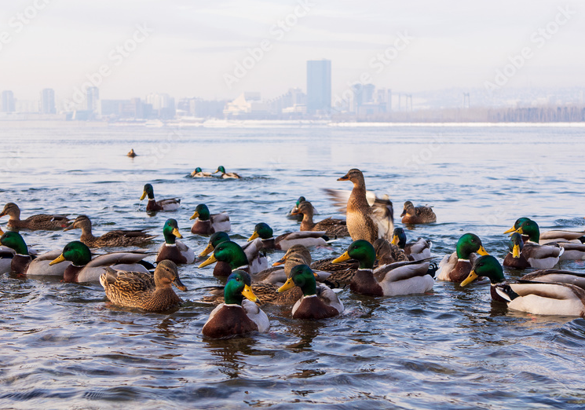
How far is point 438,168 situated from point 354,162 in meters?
7.01

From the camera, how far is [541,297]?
26.5 feet

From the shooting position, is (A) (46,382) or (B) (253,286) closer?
(A) (46,382)

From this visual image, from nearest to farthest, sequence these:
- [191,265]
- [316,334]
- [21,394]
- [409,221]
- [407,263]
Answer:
[21,394] < [316,334] < [407,263] < [191,265] < [409,221]

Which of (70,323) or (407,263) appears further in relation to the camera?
(407,263)

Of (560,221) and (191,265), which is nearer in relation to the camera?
(191,265)

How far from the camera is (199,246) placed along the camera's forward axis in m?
12.9

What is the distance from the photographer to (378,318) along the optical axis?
8.07 metres

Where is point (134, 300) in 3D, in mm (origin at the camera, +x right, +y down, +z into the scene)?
(-1855, 1123, 8298)

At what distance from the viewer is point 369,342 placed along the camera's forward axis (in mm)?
7084

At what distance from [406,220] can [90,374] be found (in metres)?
10.2

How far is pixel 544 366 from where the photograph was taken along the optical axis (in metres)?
6.20

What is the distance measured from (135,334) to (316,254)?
5264 mm

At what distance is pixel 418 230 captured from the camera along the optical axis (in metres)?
14.9

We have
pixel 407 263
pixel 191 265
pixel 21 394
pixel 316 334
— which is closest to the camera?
pixel 21 394

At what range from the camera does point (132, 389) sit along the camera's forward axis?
5.67m

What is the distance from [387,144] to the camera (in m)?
65.5

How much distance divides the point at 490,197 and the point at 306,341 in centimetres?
1480

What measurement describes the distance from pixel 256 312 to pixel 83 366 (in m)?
1.83

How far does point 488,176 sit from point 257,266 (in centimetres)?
1983

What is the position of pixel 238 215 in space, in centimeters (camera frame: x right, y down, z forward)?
(-133, 26, 1728)

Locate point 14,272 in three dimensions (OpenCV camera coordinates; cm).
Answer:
(-405, 98, 1035)

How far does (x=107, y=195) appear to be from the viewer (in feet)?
71.1
